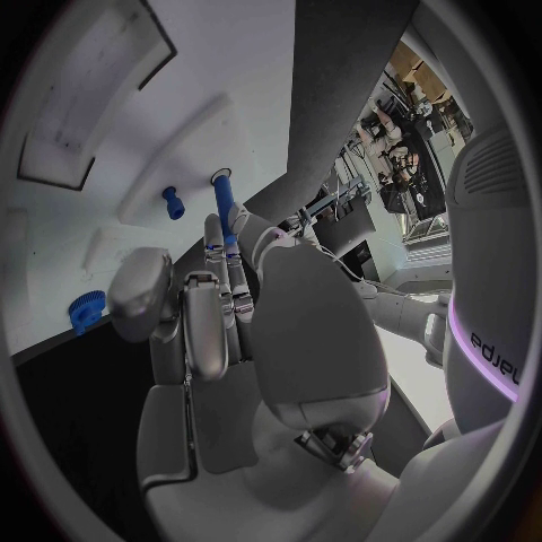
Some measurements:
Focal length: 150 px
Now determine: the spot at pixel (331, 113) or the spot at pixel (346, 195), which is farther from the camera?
The spot at pixel (346, 195).
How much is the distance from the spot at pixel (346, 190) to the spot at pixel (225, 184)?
Approximately 1430 millimetres.
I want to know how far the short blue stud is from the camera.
Approximately 98 millimetres.
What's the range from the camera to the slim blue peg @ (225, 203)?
Approximately 131 millimetres.
